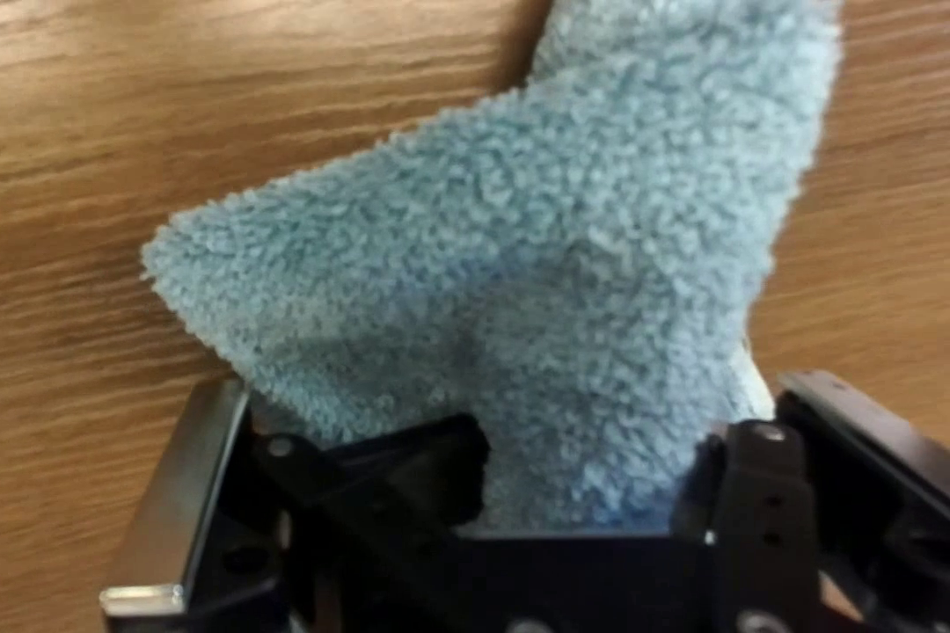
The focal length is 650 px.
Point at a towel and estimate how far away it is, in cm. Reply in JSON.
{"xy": [503, 271], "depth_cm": 13.1}
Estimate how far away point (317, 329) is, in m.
0.137
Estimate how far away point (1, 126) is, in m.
0.130
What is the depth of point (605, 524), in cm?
13.1
